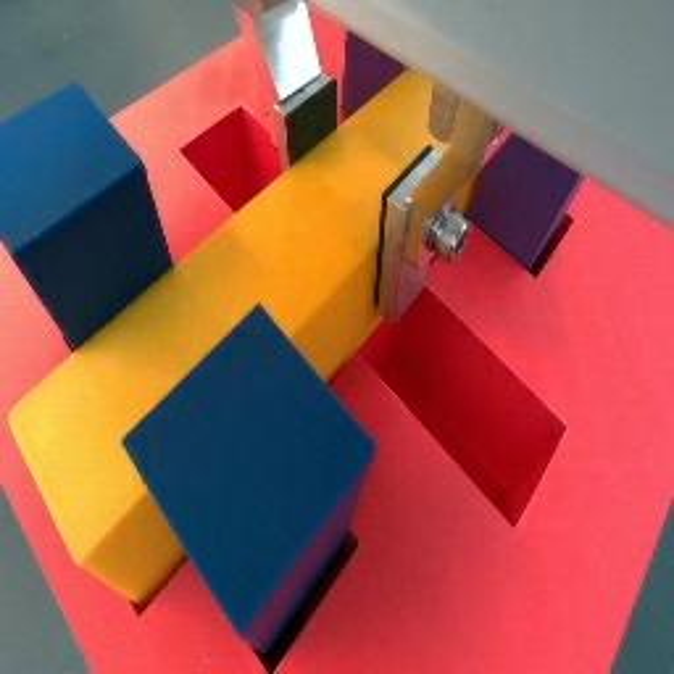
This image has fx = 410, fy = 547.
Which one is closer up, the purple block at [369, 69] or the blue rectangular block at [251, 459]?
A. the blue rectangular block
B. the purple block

A

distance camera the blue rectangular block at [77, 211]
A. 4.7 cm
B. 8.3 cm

B

